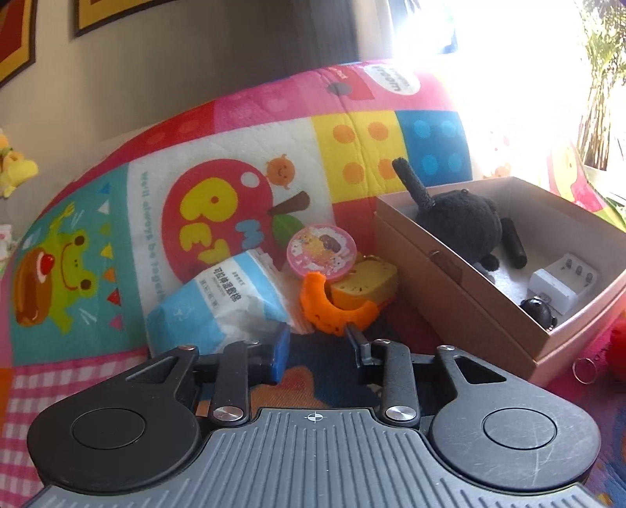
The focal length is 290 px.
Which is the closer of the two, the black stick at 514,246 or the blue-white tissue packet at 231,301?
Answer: blue-white tissue packet
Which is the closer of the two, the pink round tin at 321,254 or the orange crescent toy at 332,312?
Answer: orange crescent toy
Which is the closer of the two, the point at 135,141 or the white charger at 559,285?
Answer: white charger at 559,285
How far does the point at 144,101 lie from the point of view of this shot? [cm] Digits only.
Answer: 82.5
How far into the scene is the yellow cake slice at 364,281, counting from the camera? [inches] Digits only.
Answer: 8.5
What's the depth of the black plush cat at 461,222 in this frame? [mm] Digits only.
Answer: 223
